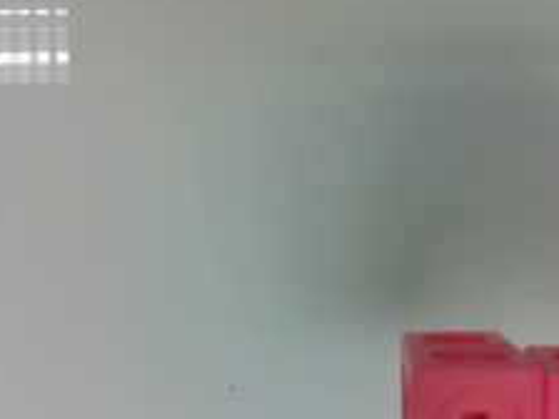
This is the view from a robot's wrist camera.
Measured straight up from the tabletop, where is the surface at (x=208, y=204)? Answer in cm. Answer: About 0.0 centimeters.
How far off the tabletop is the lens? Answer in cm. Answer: About 19.4 centimeters.
